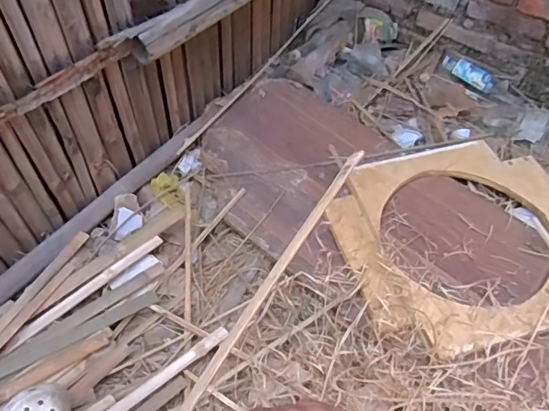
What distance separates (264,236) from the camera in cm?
99.6

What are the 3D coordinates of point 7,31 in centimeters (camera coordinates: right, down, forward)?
(-40.1, -25.8, 73.7)

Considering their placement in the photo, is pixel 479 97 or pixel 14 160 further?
pixel 479 97

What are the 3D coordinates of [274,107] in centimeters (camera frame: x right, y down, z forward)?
(-0.3, -23.3, 122.0)

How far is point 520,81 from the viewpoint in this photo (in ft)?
4.29

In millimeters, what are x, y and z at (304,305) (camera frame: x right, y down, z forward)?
(53, 188, 912)

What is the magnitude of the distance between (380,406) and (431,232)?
383mm

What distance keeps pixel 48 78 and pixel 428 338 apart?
764 mm

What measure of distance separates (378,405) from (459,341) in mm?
181

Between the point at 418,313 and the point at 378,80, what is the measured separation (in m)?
0.69

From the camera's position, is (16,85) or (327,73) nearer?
(16,85)

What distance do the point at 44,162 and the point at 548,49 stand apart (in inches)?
45.42

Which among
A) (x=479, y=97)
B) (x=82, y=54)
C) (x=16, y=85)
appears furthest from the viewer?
(x=479, y=97)

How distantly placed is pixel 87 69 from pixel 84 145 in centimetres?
15.6

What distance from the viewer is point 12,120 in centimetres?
80.3

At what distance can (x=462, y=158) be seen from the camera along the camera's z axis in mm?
1110

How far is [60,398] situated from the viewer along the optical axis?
2.265ft

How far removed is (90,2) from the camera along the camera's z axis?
0.84m

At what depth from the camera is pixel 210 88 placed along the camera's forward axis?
1.22m

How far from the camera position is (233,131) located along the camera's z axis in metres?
1.17

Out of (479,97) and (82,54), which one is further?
(479,97)

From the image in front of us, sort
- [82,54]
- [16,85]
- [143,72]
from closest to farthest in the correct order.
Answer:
[16,85], [82,54], [143,72]

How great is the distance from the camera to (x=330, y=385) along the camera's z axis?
77.5cm
